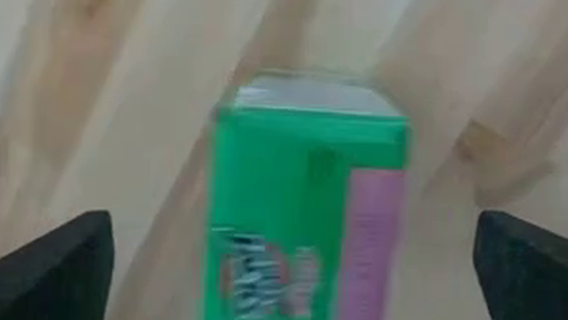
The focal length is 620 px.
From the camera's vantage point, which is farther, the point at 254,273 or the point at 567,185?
the point at 567,185

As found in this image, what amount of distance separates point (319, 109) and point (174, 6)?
130 millimetres

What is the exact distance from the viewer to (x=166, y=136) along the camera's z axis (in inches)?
10.09

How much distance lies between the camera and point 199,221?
265 mm

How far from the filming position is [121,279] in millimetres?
272

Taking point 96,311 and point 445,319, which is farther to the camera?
point 445,319

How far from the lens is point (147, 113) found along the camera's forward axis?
25.4 cm

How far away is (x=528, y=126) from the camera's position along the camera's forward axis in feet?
0.829

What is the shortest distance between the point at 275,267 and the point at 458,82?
14.4cm

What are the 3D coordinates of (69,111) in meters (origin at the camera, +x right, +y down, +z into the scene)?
(-0.091, -0.021, 0.254)

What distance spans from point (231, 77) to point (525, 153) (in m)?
0.122

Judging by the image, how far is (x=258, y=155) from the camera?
131 mm

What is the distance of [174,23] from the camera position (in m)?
0.245

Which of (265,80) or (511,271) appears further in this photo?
(265,80)

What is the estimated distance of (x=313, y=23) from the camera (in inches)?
9.62

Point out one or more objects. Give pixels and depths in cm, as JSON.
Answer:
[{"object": "green cereal box", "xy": [302, 265], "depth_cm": 13.5}]

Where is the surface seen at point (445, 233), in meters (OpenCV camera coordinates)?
(0.066, 0.030, 0.264)

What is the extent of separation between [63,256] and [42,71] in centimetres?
18.9
